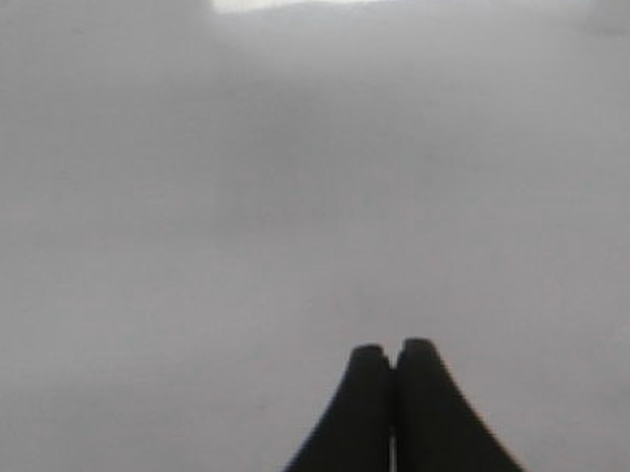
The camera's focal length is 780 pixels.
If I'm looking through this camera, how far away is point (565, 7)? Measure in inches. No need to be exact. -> About 7 inches.
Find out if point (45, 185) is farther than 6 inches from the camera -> Yes.
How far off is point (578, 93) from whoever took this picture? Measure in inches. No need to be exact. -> About 7 inches.
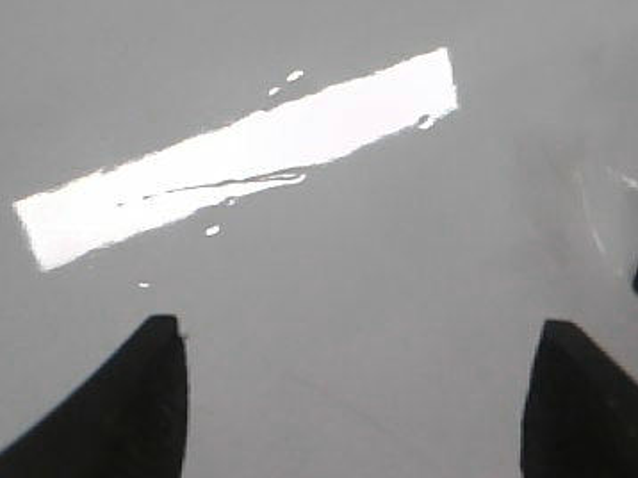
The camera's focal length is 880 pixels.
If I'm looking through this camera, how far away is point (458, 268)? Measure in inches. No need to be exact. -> About 10 inches.
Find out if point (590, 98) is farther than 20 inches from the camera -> No.
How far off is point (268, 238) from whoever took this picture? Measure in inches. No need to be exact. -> About 10 inches.
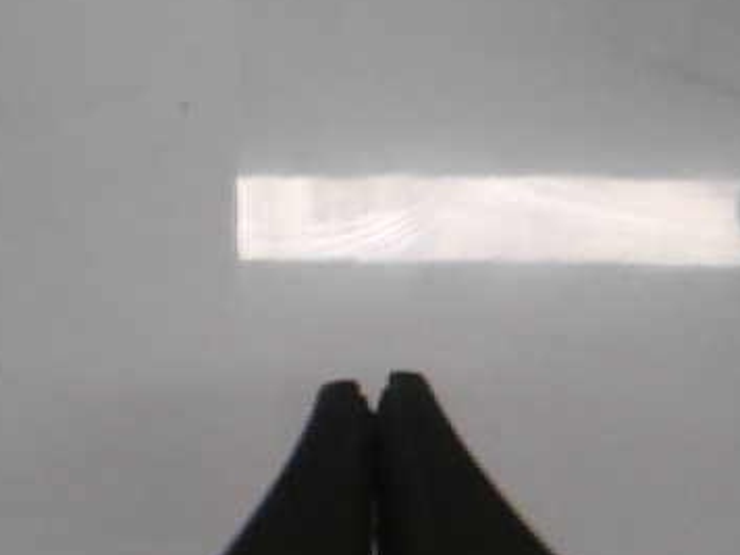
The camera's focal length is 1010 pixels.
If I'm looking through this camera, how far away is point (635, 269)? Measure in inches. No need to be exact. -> About 8 inches.
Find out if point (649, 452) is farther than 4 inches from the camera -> Yes.
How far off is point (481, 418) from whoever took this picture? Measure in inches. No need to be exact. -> About 8 inches.
